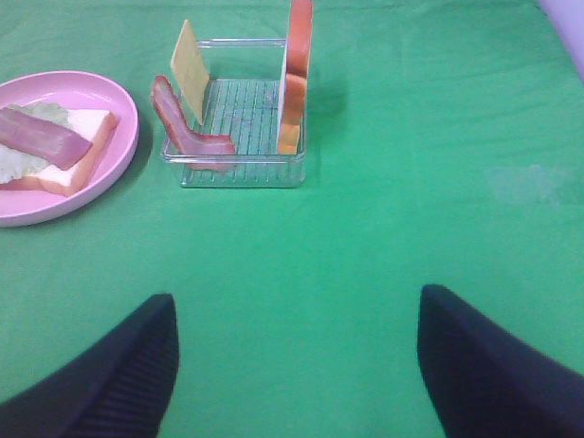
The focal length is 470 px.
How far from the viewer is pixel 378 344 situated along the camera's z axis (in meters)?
0.366

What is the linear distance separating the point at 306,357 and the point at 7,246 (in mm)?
285

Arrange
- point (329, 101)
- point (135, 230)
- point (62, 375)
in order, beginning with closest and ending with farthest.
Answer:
point (62, 375) → point (135, 230) → point (329, 101)

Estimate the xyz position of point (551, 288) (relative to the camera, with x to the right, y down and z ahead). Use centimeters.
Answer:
(21.0, 5.6, 39.0)

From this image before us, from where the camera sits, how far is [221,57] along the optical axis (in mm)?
588

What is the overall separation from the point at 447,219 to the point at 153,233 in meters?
0.268

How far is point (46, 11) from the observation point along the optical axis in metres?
0.656

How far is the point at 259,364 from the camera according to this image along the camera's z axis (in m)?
0.360

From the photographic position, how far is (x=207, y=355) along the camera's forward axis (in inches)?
14.37

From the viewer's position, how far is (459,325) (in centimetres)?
9.7

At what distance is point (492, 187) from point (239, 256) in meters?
0.249

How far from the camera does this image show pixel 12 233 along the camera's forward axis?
1.431 feet

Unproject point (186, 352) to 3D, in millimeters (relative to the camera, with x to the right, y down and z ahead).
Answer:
(-80, 101, 367)

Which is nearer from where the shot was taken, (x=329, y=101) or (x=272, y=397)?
(x=272, y=397)

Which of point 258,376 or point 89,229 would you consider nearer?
point 258,376

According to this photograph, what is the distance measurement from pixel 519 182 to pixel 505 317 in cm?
14.7

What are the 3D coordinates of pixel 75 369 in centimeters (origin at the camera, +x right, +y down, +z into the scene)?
(-3.7, 2.6, 8.3)

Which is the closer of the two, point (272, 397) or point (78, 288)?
point (272, 397)

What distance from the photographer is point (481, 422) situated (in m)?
0.090

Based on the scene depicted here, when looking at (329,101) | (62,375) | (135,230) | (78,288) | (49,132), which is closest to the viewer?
(62,375)

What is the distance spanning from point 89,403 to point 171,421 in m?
0.293

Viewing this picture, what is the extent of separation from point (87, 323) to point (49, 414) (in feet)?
1.124

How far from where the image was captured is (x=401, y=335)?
370mm
